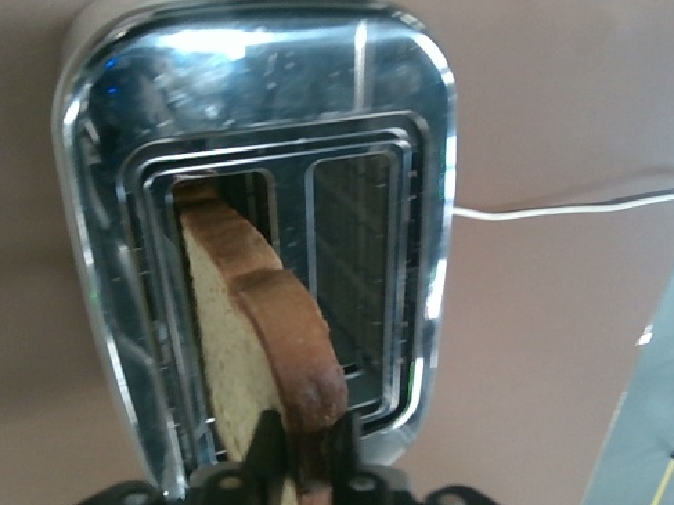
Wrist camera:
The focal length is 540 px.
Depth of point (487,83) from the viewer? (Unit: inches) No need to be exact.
17

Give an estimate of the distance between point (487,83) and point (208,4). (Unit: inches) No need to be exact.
13

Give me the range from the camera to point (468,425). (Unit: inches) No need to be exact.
25

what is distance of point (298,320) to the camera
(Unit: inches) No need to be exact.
6

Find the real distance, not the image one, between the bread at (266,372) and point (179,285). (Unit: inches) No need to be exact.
3

